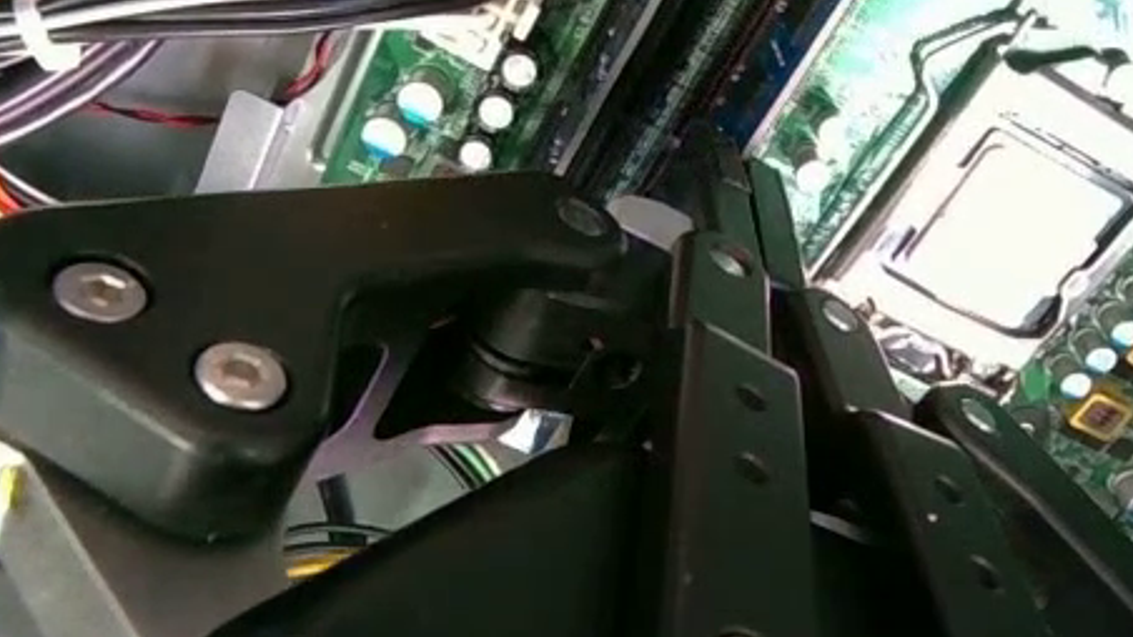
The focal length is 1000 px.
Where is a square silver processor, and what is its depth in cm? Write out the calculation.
Position in the image: (1026, 194)
Edge pixels: (923, 333), (1097, 100)
Span in the image = √((1097 - 923)² + (333 - 100)²) = 291 px
Actual span ≈ 5.4 cm
Depth = focal length · actual span / span in the image = 1000 · 5.4 / 291 = 18.6 cm
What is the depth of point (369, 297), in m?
0.09
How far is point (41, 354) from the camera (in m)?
0.07
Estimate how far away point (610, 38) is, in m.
0.16
